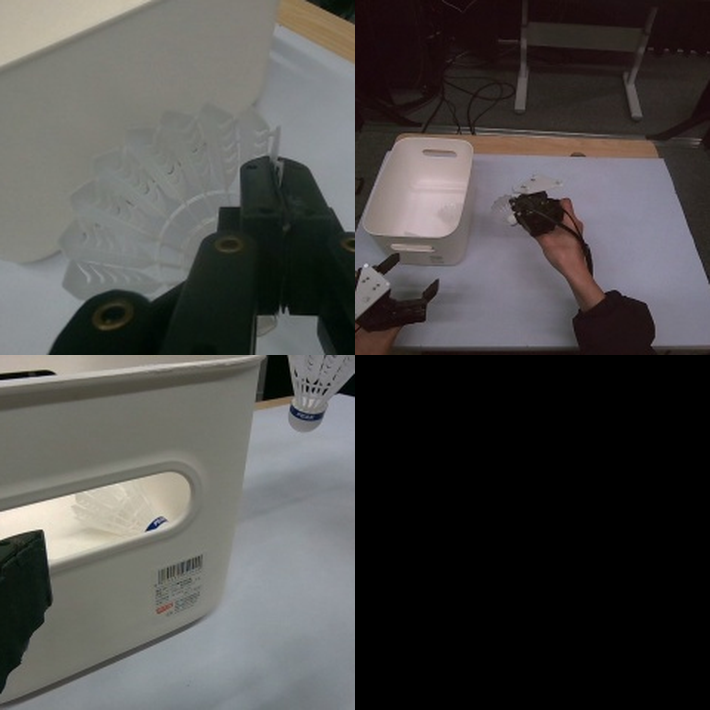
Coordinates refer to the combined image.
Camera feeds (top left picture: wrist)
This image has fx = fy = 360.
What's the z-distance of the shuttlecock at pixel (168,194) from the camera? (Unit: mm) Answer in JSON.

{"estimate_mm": 169}

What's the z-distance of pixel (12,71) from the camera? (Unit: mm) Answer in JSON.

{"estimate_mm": 137}

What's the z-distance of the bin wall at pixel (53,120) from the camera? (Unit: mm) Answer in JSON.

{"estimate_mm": 166}

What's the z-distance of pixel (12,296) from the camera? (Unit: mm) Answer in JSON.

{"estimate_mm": 240}

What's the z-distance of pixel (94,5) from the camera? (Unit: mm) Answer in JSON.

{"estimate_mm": 344}

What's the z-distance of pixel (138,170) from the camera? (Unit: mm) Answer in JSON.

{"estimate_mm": 169}

